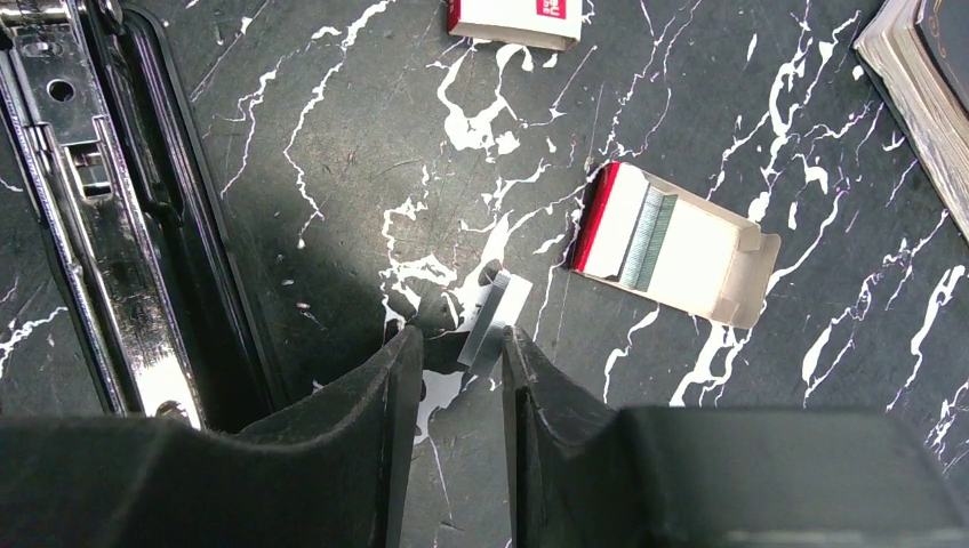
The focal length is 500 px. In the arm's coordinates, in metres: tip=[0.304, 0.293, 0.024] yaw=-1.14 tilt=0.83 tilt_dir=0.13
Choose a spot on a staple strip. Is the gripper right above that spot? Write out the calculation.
Staple strip: pixel (493, 320)
Going straight down, the gripper lands at: (450, 331)
Gap right in the picture ≈ 0.013 m
Gap up in the picture ≈ 0.004 m
Picture right, in the arm's axes = (cos(yaw), sin(yaw)) = (cos(-1.14), sin(-1.14)) = (0.418, -0.909)
Picture up, in the arm's axes = (-sin(yaw), cos(yaw)) = (0.909, 0.418)
Move = gap right * picture right + gap up * picture up = 0.013 * (0.418, -0.909) + 0.004 * (0.909, 0.418) = (0.009, -0.010) m
New position = tip + move = (0.304, 0.293) + (0.009, -0.010) = (0.313, 0.283) m
Distance to move = sqrt(0.009^2 + (-0.010)^2) = 0.013 m
Lined up (within 0.02 m)? 0.013 < 0.02, so yes
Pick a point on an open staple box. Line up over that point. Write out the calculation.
Open staple box: pixel (669, 246)
Going straight down, the gripper lands at: (450, 331)
Gap right in the picture ≈ 0.079 m
Gap up in the picture ≈ 0.026 m
Picture right, in the arm's axes = (cos(yaw), sin(yaw)) = (cos(-1.14), sin(-1.14)) = (0.418, -0.909)
Picture up, in the arm's axes = (-sin(yaw), cos(yaw)) = (0.909, 0.418)
Move = gap right * picture right + gap up * picture up = 0.079 * (0.418, -0.909) + 0.026 * (0.909, 0.418) = (0.057, -0.061) m
New position = tip + move = (0.304, 0.293) + (0.057, -0.061) = (0.361, 0.232) m
Distance to move = sqrt(0.057^2 + (-0.061)^2) = 0.083 m
Lined up before the move (within 0.02 m)? 0.083 >= 0.02, so no
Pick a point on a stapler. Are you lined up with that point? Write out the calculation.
Stapler: pixel (91, 217)
Going straight down, the gripper lands at: (450, 331)
Gap right in the picture ≈ -0.083 m
Gap up in the picture ≈ 0.035 m
Picture right, in the arm's axes = (cos(yaw), sin(yaw)) = (cos(-1.14), sin(-1.14)) = (0.418, -0.909)
Picture up, in the arm's axes = (-sin(yaw), cos(yaw)) = (0.909, 0.418)
Move = gap right * picture right + gap up * picture up = -0.083 * (0.418, -0.909) + 0.035 * (0.909, 0.418) = (-0.003, 0.090) m
New position = tip + move = (0.304, 0.293) + (-0.003, 0.090) = (0.301, 0.383) m
Distance to move = sqrt((-0.003)^2 + 0.090^2) = 0.090 m
Lined up (within 0.02 m)? 0.090 >= 0.02, so no
